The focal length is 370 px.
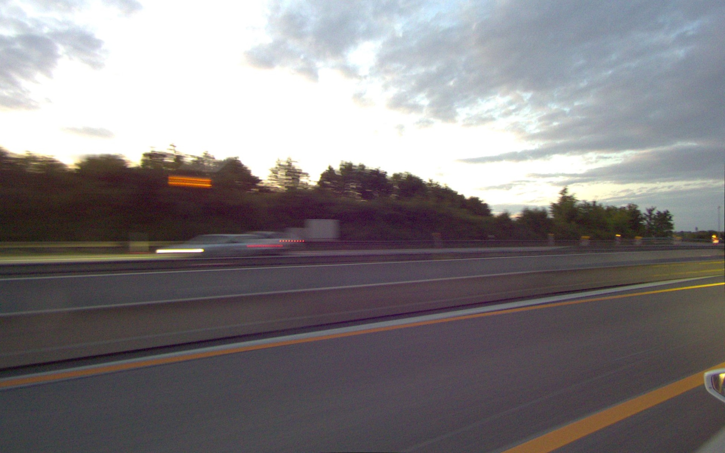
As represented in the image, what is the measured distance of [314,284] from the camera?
649 centimetres

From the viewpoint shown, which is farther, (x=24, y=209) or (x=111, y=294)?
(x=24, y=209)

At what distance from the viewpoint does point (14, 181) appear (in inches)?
1029

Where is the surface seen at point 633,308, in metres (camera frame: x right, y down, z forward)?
(5.24, 1.49, 7.25)

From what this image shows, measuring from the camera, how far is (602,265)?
12.0m

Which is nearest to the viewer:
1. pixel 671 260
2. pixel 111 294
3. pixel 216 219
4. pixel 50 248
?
pixel 111 294

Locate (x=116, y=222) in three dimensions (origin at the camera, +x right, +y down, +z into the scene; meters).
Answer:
(-17.58, -0.42, 26.30)

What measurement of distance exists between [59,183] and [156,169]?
265 inches

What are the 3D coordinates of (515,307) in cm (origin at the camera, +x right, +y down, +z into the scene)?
(288, 144, 713)

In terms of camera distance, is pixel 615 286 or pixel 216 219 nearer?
pixel 615 286

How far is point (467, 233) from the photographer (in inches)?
1709

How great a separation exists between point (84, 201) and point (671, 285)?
32.7 metres

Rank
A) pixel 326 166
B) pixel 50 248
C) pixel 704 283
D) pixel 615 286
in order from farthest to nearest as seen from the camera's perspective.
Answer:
pixel 326 166
pixel 50 248
pixel 704 283
pixel 615 286

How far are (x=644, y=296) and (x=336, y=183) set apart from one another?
4846cm

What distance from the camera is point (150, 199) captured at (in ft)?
91.3

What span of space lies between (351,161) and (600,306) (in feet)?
163

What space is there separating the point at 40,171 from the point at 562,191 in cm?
7089

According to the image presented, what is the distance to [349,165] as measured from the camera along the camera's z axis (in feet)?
183

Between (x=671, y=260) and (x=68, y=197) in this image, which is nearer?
(x=671, y=260)

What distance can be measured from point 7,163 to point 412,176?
4882 centimetres

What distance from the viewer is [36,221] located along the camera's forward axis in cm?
2454

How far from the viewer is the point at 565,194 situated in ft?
218

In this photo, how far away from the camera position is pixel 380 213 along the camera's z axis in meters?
38.7
